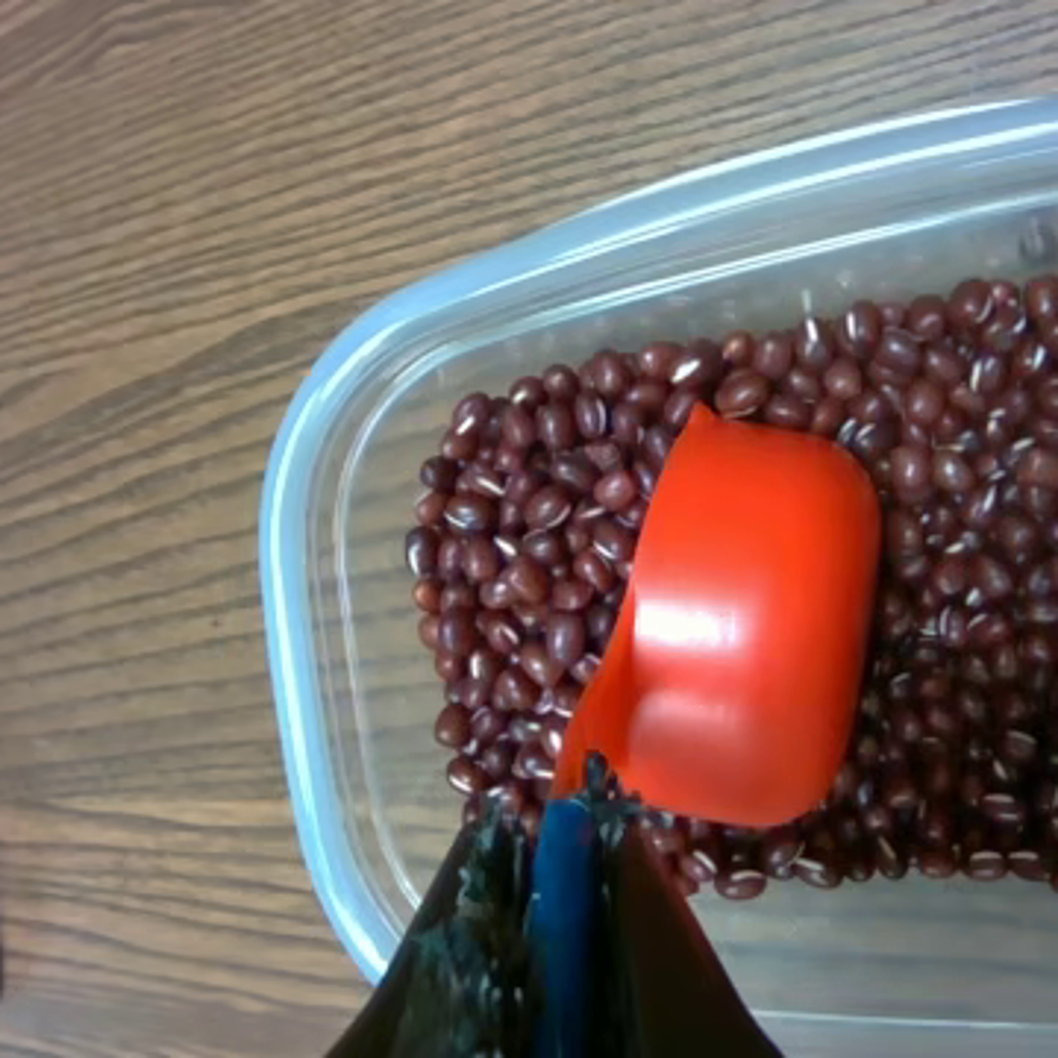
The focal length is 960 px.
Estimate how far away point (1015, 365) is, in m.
0.136
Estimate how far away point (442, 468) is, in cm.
16.0
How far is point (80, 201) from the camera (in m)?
0.256
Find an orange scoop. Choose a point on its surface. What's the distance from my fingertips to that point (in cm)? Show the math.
Where the fingertips would meet: pixel (584, 875), depth ≈ 9.5 cm
Orange scoop: pixel (715, 715), depth ≈ 13.3 cm
Ahead = object depth - fingertip depth = 13.3 - 9.5 = 3.8 cm
Right of the fingertips ≈ 1.8 cm
Down from the fingertips ≈ -0.8 cm
Distance = √(ahead² + right² + down²) = √(3.8² + 1.8² + (-0.8)²) = 4.3 cm
